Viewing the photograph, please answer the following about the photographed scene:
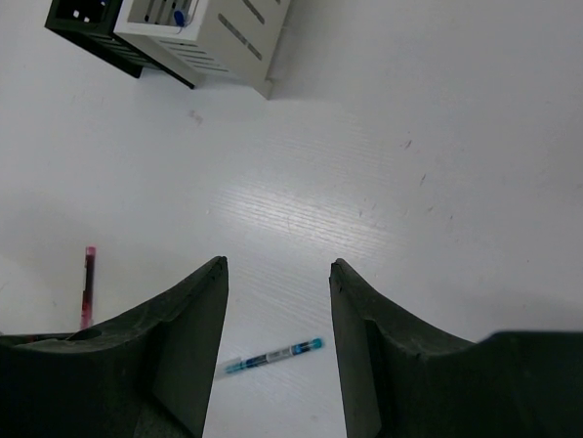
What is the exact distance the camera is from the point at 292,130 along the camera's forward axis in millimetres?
418

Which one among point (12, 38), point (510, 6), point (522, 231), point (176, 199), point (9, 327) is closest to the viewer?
point (522, 231)

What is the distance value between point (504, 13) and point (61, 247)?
0.612 meters

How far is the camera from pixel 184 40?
12.84 inches

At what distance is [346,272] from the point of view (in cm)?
12.6

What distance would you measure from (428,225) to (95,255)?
0.431 m

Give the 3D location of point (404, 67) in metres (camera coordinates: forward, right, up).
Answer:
(0.374, 0.111, 0.148)

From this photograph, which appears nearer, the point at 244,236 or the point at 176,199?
the point at 244,236

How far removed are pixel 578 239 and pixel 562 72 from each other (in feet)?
0.460

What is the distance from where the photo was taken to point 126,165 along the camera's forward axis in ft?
1.692

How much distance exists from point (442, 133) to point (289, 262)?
0.195m

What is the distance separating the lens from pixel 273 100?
0.431 metres

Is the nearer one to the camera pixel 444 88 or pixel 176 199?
pixel 444 88

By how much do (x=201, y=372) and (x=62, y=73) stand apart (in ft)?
2.125

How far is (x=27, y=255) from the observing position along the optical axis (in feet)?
1.911

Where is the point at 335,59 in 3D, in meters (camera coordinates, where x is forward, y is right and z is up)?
(0.406, 0.047, 0.170)

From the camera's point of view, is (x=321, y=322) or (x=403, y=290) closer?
(x=403, y=290)

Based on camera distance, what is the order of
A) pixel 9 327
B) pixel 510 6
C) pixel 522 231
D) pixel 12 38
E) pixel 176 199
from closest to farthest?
pixel 522 231
pixel 510 6
pixel 176 199
pixel 9 327
pixel 12 38

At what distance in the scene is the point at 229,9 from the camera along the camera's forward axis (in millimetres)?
342

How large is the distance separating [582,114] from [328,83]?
229mm

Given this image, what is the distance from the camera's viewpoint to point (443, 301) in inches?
13.28

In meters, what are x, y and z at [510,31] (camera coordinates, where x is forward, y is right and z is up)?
(0.338, 0.196, 0.168)

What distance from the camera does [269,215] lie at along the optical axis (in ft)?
1.372
